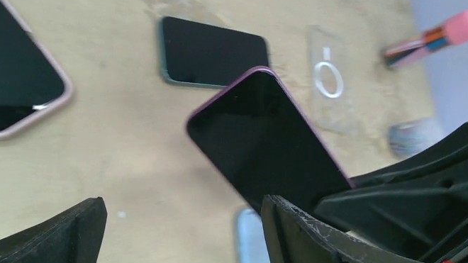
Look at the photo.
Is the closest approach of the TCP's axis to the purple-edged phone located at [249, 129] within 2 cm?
No.
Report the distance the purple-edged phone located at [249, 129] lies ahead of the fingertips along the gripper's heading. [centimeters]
6.8
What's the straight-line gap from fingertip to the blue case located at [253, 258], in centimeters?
20.1
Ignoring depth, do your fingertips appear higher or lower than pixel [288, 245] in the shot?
Higher.
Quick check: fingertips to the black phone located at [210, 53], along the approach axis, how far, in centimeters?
22.0
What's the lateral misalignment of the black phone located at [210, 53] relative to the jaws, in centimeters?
1.8 to the right
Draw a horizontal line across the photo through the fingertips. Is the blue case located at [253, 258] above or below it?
Below.
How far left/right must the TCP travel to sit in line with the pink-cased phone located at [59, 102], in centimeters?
10.4 to the left
